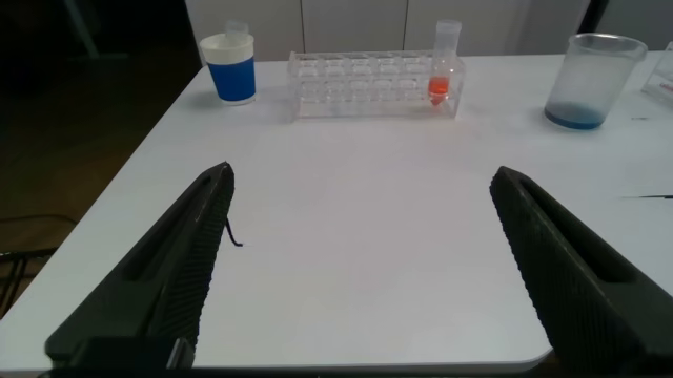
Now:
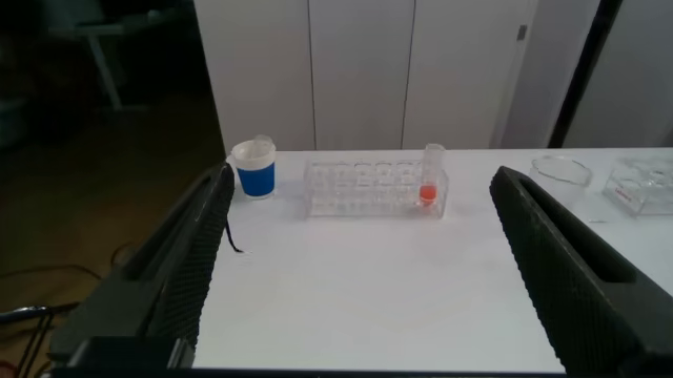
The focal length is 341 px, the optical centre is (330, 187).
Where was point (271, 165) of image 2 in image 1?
[250, 60]
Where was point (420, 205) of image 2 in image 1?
[429, 101]
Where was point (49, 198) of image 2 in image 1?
[25, 150]
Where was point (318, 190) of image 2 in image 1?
[306, 84]
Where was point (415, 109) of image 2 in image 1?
[416, 36]
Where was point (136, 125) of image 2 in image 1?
[115, 74]
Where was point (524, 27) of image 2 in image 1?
out of view
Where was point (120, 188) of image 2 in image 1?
[100, 138]
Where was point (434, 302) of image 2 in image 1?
[451, 200]
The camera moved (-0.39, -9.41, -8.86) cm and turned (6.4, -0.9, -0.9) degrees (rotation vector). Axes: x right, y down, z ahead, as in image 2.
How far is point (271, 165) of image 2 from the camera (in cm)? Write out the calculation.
Match in image 1: (250, 60)
Lens distortion: small
Without the rotation = (250, 60) rotated by (-6.4, 0.9, 0.9) degrees = (260, 101)
Shift in y = 101 − 165 = -64 px
Pixels from centre = 101 − 187 = -86 px
Depth = (focal length × move down − pixels from centre × move ahead) / shift = (341 × (-9.41) − (-86) × (-8.86)) / (-64) = (-3208.81 − 761.96) / (-64) = -3970.77 / (-64) = 62.0 cm
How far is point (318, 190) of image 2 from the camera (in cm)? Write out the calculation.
Match in image 1: (306, 84)
Lens distortion: small
Without the rotation = (306, 84) rotated by (-6.4, 0.9, 0.9) degrees = (313, 124)
Shift in y = 124 − 190 = -66 px
Pixels from centre = 124 − 187 = -63 px
Depth = (focal length × move down − pixels from centre × move ahead) / shift = (341 × (-9.41) − (-63) × (-8.86)) / (-66) = (-3208.81 − 558.18) / (-66) = -3766.99 / (-66) = 57.1 cm
